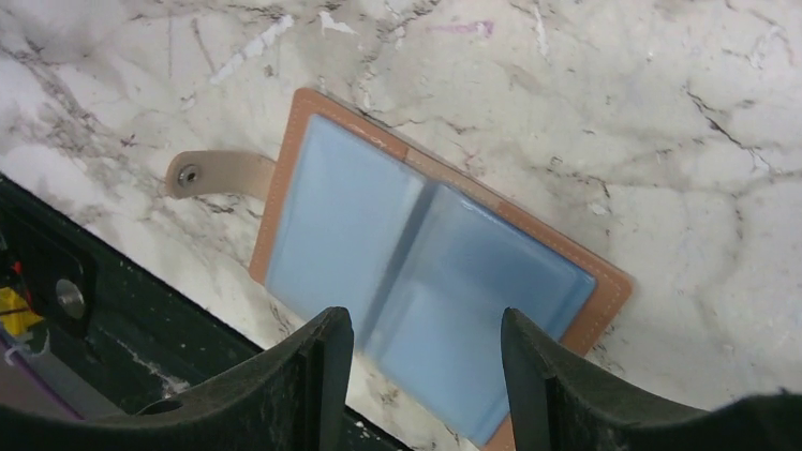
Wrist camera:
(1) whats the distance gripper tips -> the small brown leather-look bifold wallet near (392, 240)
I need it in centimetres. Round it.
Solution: approx 6 centimeters
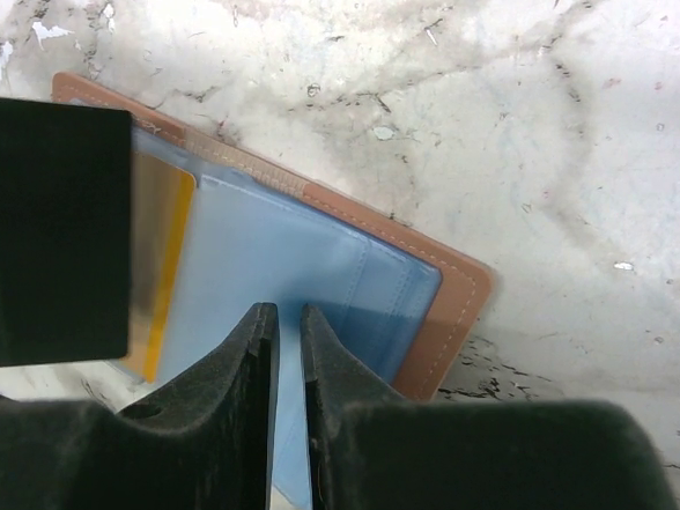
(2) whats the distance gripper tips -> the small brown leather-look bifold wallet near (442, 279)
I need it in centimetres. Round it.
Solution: approx 5 centimeters
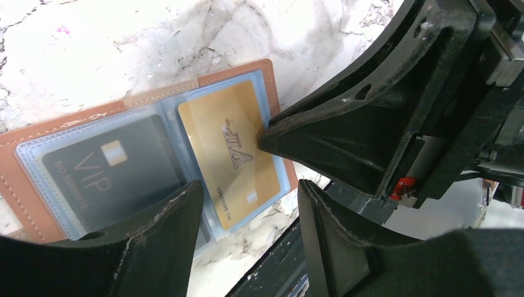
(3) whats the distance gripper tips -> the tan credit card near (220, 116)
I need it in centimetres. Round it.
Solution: approx 5 centimeters
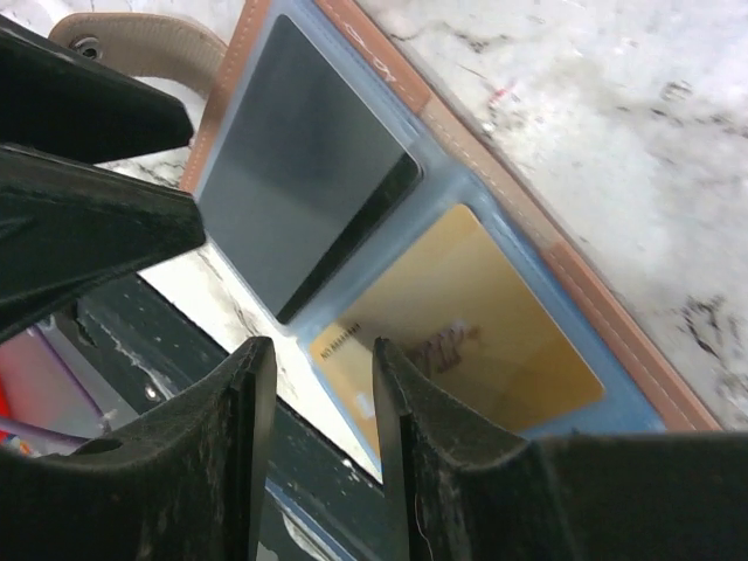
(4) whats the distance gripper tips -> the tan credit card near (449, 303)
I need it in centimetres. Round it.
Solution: approx 4 centimeters
